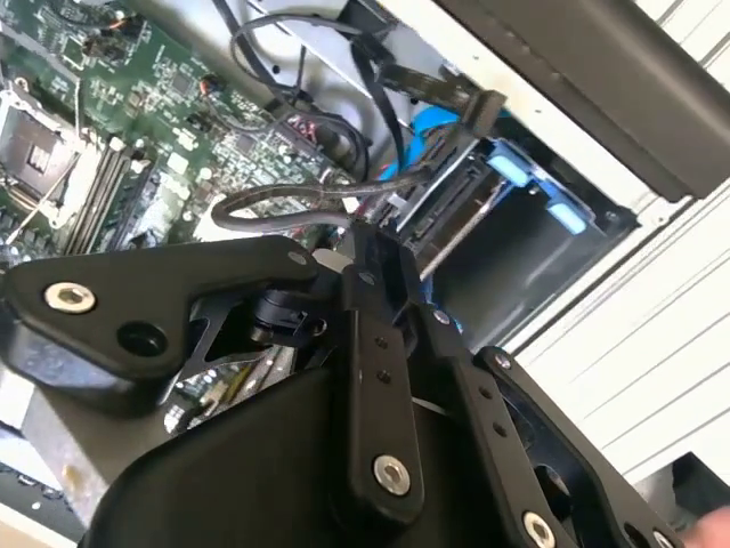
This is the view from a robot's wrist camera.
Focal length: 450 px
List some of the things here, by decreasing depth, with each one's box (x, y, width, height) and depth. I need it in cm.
1. green motherboard: [0, 0, 347, 260]; 33.6 cm
2. black cable: [203, 95, 86, 40]; 32.1 cm

